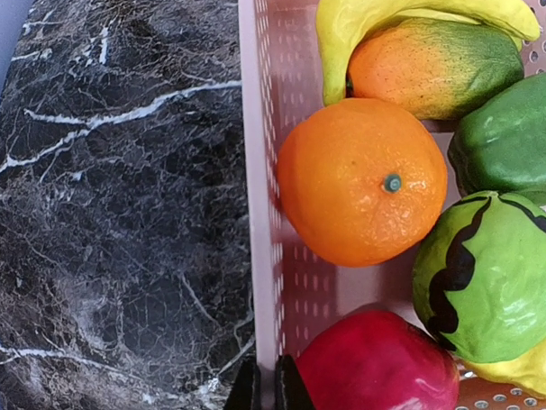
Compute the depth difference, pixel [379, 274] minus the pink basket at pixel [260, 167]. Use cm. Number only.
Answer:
6
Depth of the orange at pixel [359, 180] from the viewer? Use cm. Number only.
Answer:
10
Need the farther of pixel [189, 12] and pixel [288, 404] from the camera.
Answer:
pixel [189, 12]
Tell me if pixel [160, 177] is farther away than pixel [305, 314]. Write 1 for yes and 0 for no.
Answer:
1
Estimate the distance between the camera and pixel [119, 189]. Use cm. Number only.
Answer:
18
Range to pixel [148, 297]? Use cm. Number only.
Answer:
18
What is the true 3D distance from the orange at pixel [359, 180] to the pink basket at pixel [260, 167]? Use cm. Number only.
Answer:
3
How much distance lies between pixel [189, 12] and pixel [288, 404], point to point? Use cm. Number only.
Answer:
24
